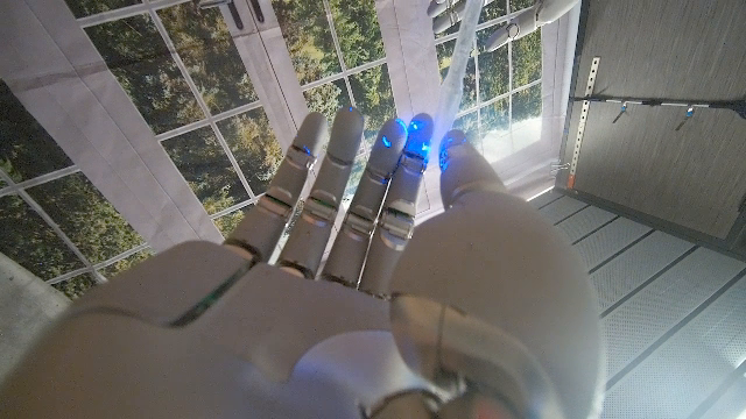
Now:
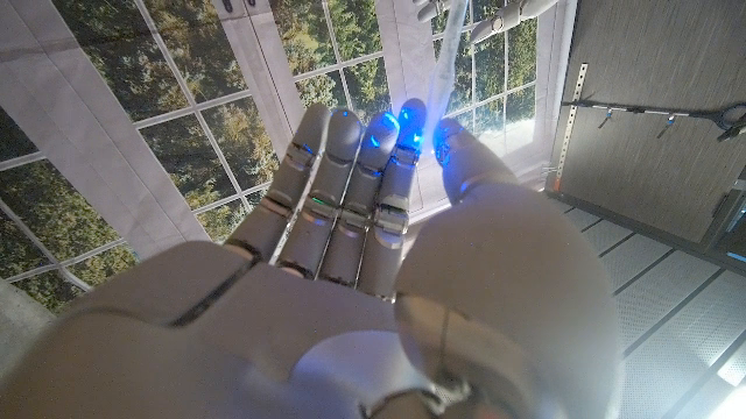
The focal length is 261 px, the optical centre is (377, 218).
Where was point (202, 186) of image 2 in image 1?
[218, 193]
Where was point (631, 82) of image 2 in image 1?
[646, 74]
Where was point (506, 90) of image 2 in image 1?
[511, 89]
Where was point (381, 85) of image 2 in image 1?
[385, 90]
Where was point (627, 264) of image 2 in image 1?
[646, 262]
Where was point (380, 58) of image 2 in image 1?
[384, 65]
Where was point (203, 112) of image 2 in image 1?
[218, 123]
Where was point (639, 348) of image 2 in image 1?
[659, 349]
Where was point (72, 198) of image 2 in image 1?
[103, 206]
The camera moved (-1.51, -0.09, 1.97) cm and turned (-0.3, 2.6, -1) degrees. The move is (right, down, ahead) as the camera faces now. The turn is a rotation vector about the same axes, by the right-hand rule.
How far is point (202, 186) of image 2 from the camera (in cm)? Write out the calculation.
Same point in image 1: (218, 193)
Lens distortion: small
With the camera's turn undone = (218, 193) rotated by (0.3, -2.6, 1) degrees = (202, 188)
Disparity in y = 188 - 186 = 2 px, too small to triangulate
Estimated depth ≈ 61.5 cm
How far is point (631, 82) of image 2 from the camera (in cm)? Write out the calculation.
Same point in image 1: (646, 74)
Lens distortion: small, but non-square pixels can throw off triangulation
Estimated depth ≈ 154.0 cm
